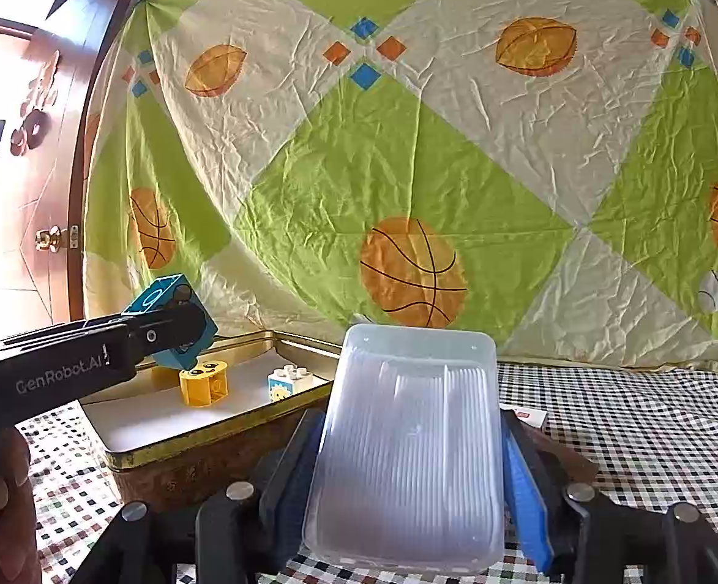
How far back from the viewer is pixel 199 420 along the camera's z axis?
0.322 m

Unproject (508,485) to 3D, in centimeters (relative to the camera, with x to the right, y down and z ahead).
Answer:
(3.9, 5.2, 8.5)

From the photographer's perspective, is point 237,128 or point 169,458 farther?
point 237,128

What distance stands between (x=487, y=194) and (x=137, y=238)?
0.650 m

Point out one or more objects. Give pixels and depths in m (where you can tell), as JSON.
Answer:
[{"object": "small white block", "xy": [289, 380], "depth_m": 0.342}, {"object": "checked tablecloth", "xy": [679, 481], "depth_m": 0.187}, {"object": "clear plastic box", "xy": [407, 450]}]

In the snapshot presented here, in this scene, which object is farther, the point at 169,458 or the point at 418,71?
the point at 418,71

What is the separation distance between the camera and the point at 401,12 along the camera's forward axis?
49.8 centimetres

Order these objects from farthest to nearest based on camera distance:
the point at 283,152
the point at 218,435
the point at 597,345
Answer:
the point at 283,152
the point at 597,345
the point at 218,435

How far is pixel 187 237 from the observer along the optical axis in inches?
25.37

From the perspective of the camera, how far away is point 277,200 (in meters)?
0.577

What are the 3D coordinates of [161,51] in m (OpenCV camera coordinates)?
(-0.455, -0.534, 0.623)

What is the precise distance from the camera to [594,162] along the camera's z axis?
442 millimetres

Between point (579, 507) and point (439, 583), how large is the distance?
0.448 ft

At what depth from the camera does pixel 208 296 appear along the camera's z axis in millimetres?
652

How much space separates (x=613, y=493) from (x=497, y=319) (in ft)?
1.066

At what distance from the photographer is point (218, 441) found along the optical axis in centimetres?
22.3

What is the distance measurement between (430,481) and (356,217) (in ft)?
1.584

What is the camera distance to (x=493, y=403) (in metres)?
0.104
